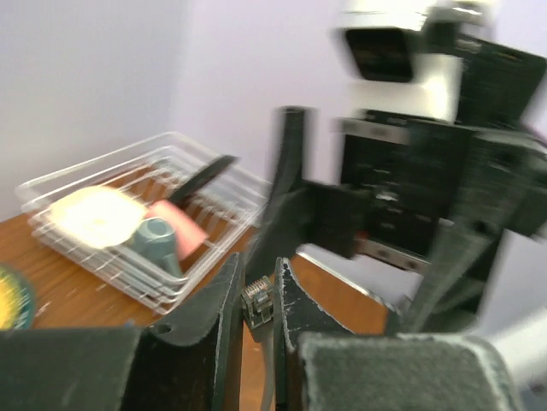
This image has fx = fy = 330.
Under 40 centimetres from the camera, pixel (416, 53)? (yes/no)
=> yes
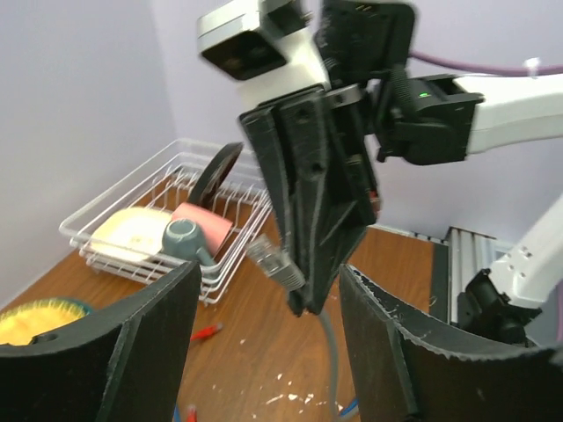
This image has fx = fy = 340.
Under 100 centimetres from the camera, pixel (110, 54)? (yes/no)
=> yes
